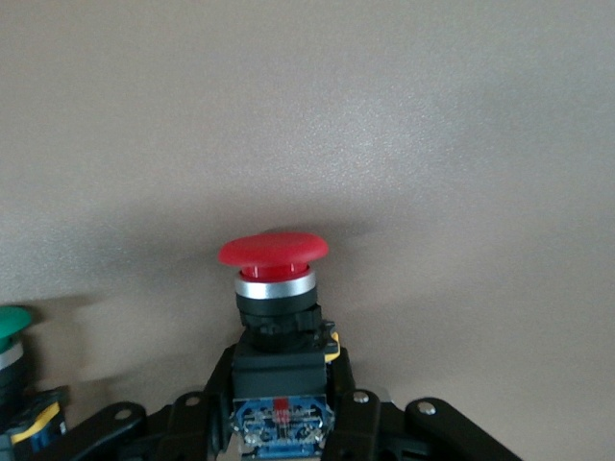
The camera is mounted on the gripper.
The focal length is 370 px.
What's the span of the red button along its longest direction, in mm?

37 mm

